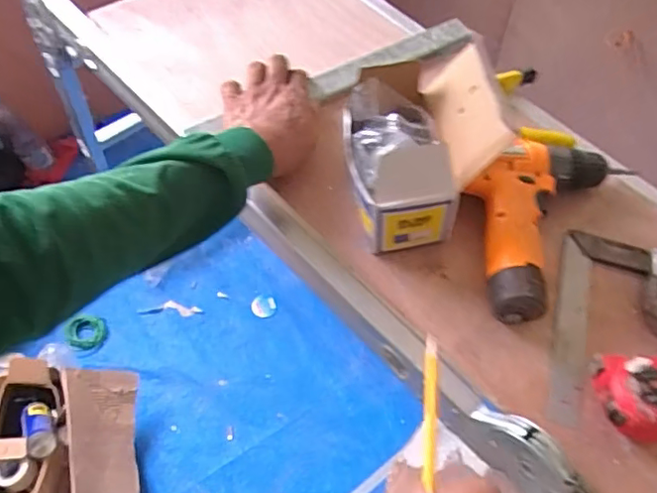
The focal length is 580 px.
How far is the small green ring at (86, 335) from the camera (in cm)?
152.2
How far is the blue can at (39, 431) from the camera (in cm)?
117.2
